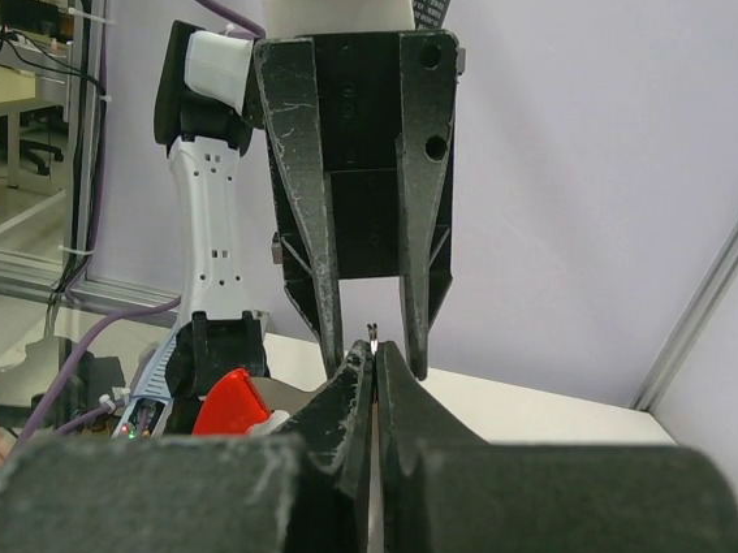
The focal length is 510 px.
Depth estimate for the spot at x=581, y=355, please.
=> 90.8 cm.
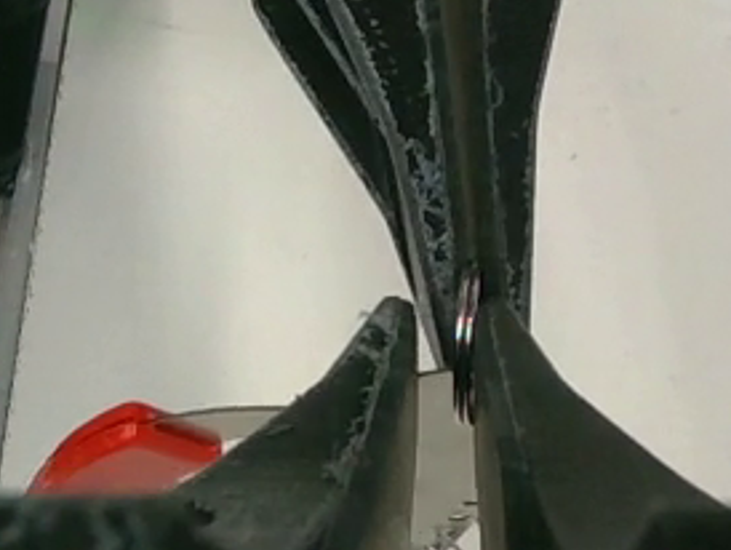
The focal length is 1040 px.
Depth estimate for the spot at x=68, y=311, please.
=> 44.1 cm.
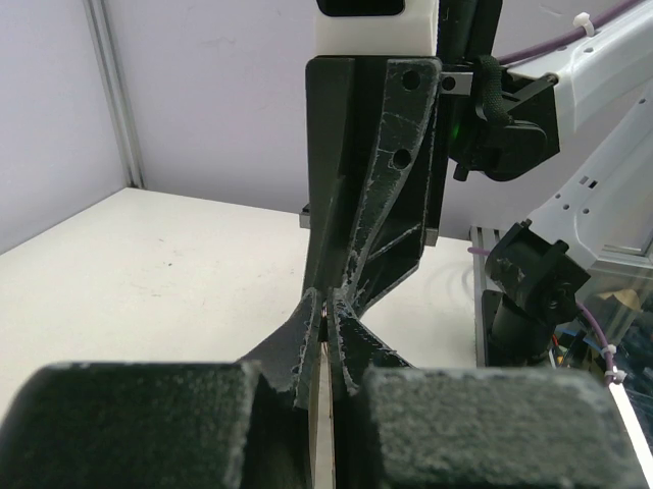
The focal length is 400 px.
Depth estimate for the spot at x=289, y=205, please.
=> 82.1 cm.
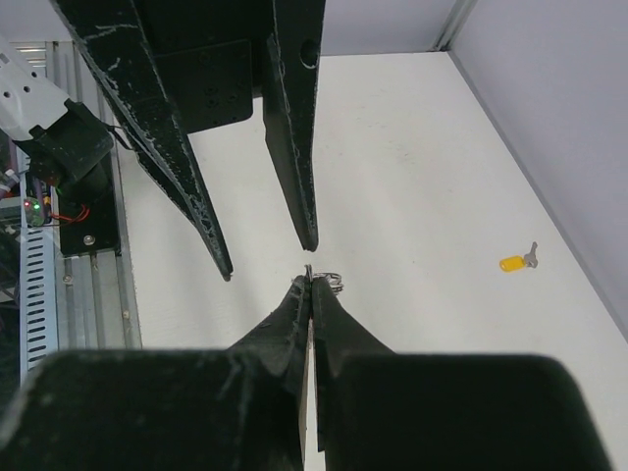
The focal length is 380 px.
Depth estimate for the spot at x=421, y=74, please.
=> 80.8 cm.
